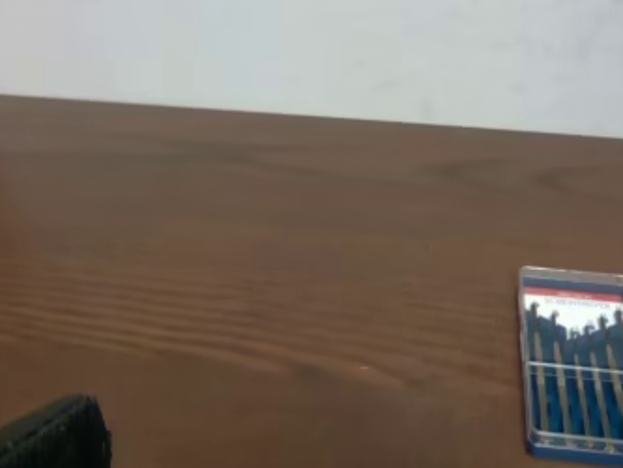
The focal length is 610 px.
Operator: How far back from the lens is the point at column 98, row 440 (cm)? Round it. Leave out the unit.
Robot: 10
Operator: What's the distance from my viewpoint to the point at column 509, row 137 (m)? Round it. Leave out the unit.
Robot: 0.57
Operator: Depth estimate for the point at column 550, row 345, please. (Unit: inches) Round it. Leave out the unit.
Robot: 13
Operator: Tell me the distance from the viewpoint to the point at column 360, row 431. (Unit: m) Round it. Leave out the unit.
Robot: 0.30
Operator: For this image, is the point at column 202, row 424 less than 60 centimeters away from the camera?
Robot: Yes.
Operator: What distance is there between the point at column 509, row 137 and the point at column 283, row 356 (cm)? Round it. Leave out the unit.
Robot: 35
